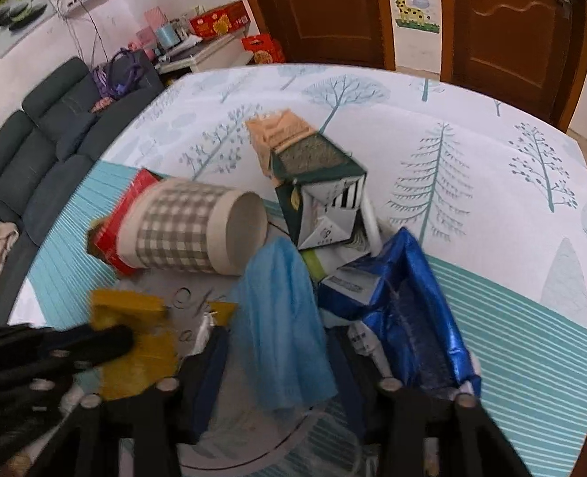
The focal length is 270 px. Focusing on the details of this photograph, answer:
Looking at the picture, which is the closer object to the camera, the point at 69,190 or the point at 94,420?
the point at 94,420

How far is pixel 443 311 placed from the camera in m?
0.10

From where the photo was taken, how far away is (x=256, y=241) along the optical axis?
0.17 meters

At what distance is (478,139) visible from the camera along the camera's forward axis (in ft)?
0.66

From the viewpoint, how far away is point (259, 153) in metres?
0.18

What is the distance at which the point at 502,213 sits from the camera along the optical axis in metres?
0.16

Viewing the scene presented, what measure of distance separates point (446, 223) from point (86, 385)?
32.1 cm

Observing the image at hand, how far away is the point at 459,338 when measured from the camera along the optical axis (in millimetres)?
98

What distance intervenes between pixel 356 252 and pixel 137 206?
0.15 meters

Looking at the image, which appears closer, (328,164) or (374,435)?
(374,435)

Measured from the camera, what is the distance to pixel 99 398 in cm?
5.5

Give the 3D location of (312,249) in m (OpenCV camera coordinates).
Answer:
(0.011, 0.007, 0.160)

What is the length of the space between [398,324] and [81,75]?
2.36 m

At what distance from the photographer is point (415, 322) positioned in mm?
109

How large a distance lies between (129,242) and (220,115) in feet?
0.70

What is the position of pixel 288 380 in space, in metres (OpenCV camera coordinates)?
(-0.002, 0.058, 0.101)

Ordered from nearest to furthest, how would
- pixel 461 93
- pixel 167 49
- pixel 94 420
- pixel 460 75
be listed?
pixel 94 420
pixel 461 93
pixel 460 75
pixel 167 49

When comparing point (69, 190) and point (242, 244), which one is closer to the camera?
point (242, 244)

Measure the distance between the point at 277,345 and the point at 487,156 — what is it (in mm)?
232

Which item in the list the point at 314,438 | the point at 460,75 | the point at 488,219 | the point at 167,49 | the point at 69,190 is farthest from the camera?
the point at 167,49

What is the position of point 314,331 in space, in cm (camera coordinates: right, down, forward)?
(0.9, 3.9, 11.1)

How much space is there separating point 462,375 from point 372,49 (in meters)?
1.98

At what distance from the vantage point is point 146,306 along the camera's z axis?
12.6 cm
